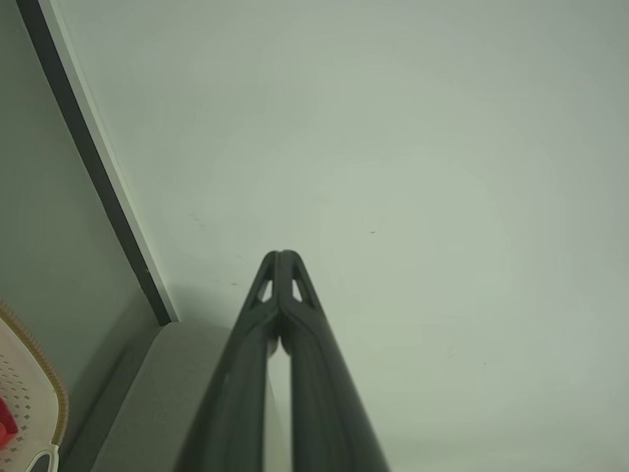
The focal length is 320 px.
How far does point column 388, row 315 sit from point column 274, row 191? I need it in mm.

About 419 mm, straight-line.

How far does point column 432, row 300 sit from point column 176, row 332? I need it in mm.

About 652 mm, straight-line.

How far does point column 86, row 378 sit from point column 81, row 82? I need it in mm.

About 555 mm, straight-line.

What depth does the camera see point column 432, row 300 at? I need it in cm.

The camera is 75.6 cm from point column 432, row 300.

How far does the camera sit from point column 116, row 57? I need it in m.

Maybe 0.486 m.

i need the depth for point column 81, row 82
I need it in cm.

49.4 cm from the camera.

